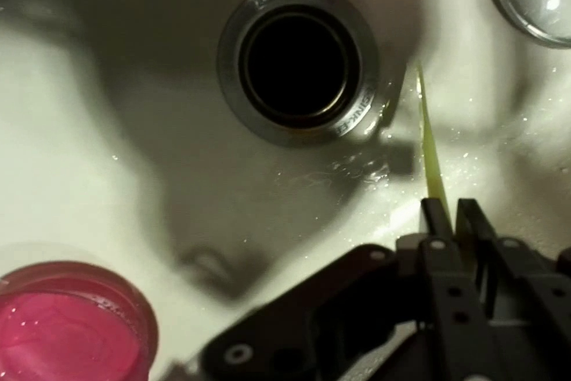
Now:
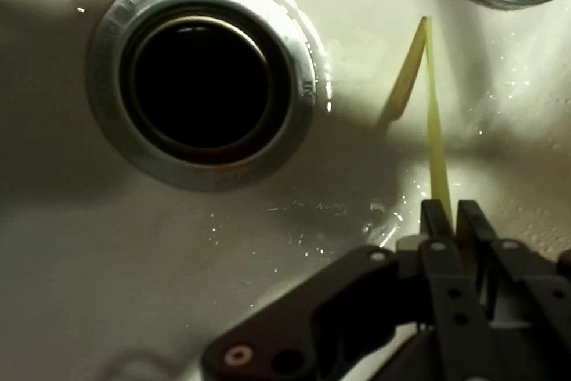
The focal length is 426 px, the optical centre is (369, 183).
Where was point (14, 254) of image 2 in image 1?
[150, 159]
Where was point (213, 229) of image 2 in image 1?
[279, 173]
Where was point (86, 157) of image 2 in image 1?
[206, 103]
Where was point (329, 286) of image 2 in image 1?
on the gripper
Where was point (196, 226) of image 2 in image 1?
[268, 169]
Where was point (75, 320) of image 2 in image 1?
[176, 214]
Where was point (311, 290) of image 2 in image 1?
on the gripper
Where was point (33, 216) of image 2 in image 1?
[166, 136]
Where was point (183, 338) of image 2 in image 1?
[242, 248]
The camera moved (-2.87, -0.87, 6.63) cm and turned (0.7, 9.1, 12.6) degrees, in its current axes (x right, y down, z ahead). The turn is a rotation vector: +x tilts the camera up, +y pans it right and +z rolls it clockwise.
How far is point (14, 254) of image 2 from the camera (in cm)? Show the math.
Match in image 1: (150, 159)
Lens distortion: small
With the camera's turn undone = (150, 159) rotated by (-0.7, -9.1, -12.6) degrees = (57, 223)
Shift in x = 57 - 14 = 43 px
Pixels from centre = 57 - 369 = -312 px
Depth = (focal length * move right - pixels from centre * move ahead) / shift = (426 * (-2.87) - (-312) * 6.63) / 43 = (-1222.62 - (-2068.56)) / 43 = 845.94 / 43 = 19.7 cm
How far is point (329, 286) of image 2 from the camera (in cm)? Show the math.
Match in image 1: it moves with the camera, so can't triangulate
Depth by eye ~ 10.6 cm
